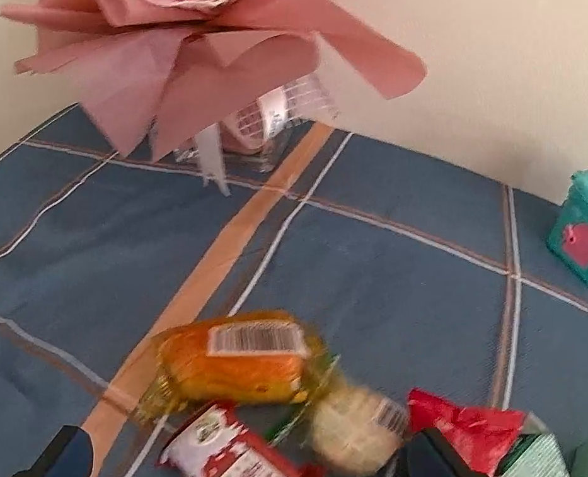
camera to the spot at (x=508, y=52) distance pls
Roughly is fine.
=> Depth: 34 centimeters.
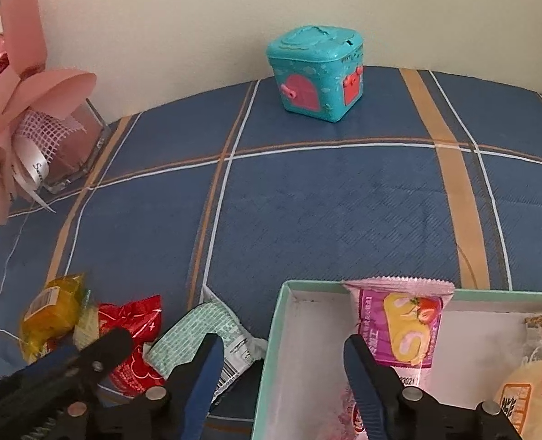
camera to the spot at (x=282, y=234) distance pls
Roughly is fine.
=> Depth: 21 centimeters.
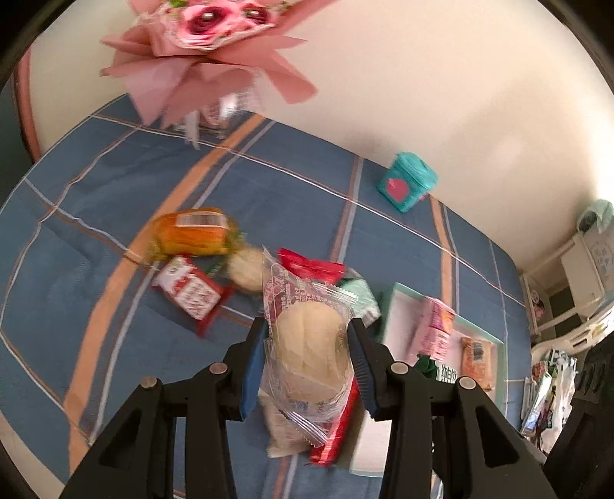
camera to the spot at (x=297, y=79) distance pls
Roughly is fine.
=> Depth: 24 centimeters.
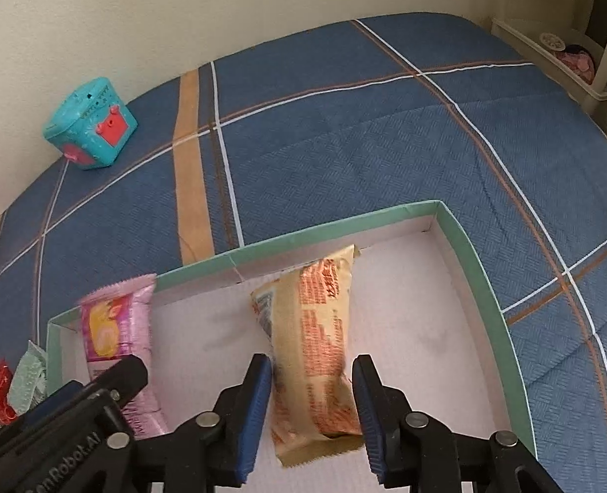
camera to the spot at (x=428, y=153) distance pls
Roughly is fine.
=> Depth: 21 centimeters.
